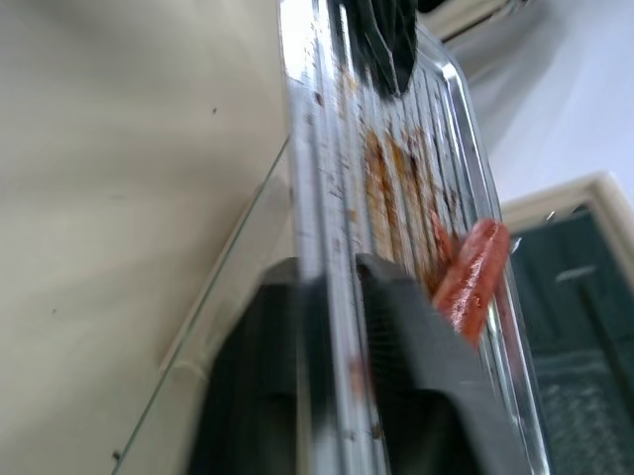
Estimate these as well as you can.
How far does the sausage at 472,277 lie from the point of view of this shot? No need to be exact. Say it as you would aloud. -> one hundred forty millimetres
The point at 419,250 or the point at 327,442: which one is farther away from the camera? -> the point at 419,250
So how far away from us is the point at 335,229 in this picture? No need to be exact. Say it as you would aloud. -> one hundred millimetres
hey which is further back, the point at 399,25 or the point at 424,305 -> the point at 399,25
